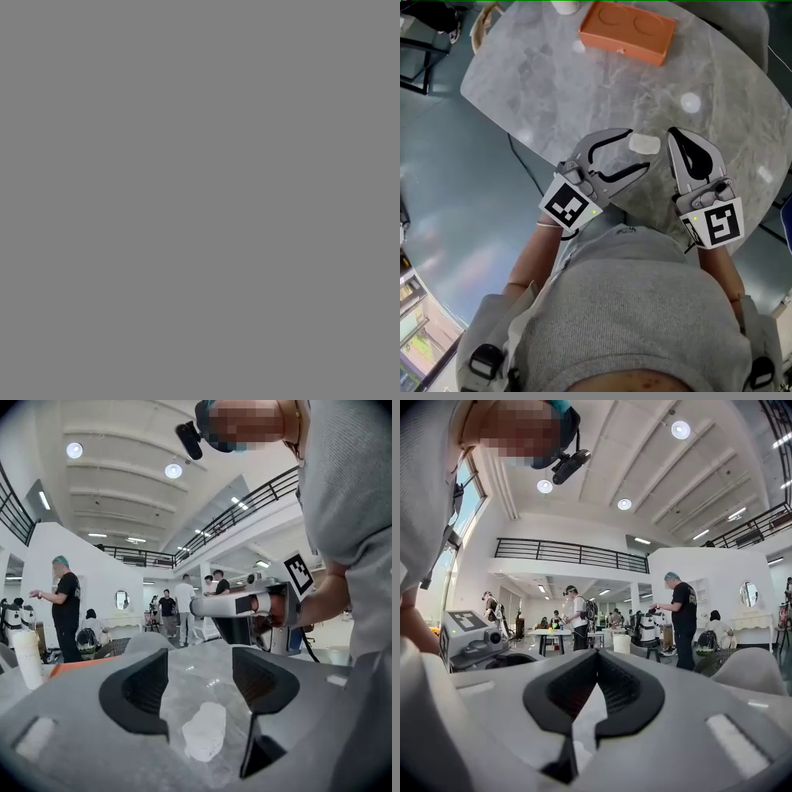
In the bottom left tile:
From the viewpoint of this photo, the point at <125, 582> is 3.072 meters away.
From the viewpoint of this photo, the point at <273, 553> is 3.534 meters away.
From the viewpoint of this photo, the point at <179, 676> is 0.359 meters away.
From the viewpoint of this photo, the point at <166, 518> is 5.815 meters away.
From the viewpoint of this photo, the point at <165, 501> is 4.648 meters away.
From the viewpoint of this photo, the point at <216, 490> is 3.153 meters away.
